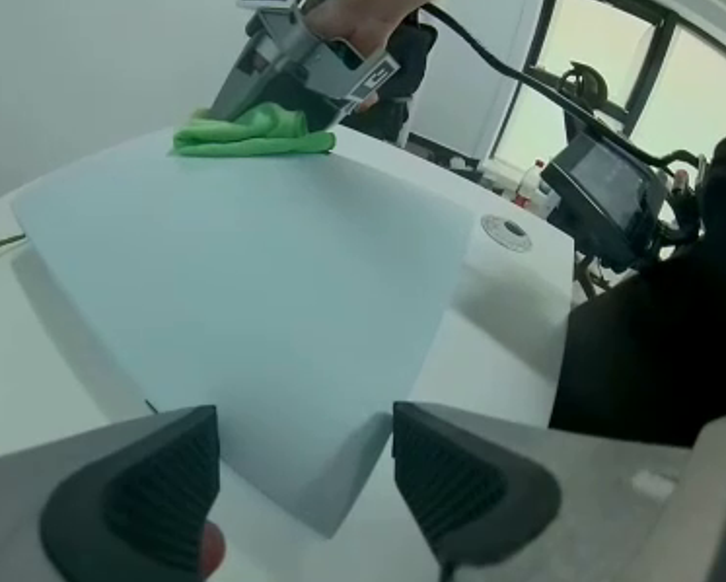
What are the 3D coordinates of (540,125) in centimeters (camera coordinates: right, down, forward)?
(164.8, -141.4, 228.4)

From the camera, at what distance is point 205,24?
85.8 cm

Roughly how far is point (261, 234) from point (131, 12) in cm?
134.5

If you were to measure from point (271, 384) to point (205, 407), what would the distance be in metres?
0.028

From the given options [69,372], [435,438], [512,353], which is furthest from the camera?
[512,353]

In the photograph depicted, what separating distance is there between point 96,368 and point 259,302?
0.138 m

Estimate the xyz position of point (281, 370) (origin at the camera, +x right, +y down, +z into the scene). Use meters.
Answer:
(-0.031, 0.031, 0.109)

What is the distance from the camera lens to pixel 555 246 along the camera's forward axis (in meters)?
0.349

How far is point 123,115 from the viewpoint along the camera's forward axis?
82.2cm

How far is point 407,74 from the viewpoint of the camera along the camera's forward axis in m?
1.394

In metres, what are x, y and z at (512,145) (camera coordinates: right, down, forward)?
(1.448, -1.312, 2.490)

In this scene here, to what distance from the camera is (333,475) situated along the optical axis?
0.323ft

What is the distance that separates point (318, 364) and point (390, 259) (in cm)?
6.3

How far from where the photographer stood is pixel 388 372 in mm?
119

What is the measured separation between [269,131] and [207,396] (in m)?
0.246

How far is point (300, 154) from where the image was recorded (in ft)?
0.869

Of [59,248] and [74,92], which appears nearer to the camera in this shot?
[59,248]

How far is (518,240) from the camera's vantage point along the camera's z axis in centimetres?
33.0

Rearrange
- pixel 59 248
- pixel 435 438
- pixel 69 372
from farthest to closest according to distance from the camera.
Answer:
pixel 69 372 > pixel 59 248 > pixel 435 438

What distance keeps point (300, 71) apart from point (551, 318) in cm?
31.9

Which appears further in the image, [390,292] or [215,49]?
[215,49]

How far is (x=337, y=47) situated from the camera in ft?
0.655

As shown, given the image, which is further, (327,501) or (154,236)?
(154,236)
